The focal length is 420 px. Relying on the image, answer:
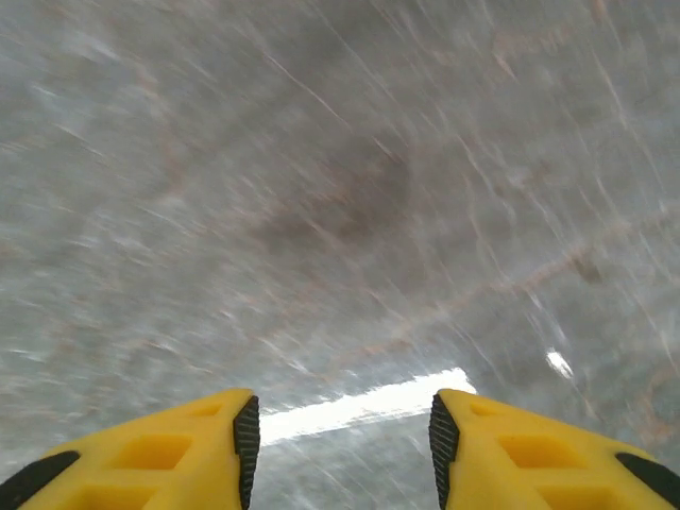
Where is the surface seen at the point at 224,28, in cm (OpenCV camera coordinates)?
(-3.6, -6.8, 12.6)

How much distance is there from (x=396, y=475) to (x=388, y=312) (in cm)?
6.3

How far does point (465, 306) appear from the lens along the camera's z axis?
0.456 ft

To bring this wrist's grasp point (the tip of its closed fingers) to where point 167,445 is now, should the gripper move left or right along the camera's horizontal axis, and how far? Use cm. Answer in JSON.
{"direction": "left", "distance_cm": 3.0}

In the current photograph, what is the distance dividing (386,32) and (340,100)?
24 mm

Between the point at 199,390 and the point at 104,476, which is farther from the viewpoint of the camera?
the point at 199,390

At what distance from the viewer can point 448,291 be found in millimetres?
138

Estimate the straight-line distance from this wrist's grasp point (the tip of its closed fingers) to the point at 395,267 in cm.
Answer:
5.6

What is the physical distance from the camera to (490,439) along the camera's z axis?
67 millimetres

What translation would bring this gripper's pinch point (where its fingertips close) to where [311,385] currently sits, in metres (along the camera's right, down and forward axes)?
(-0.012, 0.012, 0.053)

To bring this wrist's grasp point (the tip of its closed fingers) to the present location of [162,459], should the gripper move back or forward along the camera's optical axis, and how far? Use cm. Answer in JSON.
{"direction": "back", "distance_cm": 2.4}

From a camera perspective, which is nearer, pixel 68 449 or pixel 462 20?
pixel 68 449

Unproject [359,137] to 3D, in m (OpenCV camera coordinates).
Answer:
(0.005, -0.036, 0.130)

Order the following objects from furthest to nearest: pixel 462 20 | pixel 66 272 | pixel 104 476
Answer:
pixel 66 272
pixel 462 20
pixel 104 476

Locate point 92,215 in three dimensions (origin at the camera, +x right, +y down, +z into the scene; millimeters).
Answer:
(-84, -12, 139)

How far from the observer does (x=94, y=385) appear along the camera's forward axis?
15.1 centimetres

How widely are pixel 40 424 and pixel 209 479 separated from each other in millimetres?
129

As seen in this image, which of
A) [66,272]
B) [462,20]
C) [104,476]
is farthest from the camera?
[66,272]

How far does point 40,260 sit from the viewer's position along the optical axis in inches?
5.61

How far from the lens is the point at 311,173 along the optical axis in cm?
13.3

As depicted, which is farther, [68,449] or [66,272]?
[66,272]

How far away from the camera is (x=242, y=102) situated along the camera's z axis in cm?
13.0

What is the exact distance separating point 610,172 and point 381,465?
127mm

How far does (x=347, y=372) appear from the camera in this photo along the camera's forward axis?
0.145m

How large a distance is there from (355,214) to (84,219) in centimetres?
9.1

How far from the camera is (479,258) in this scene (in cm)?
13.6

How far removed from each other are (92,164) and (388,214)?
98 mm
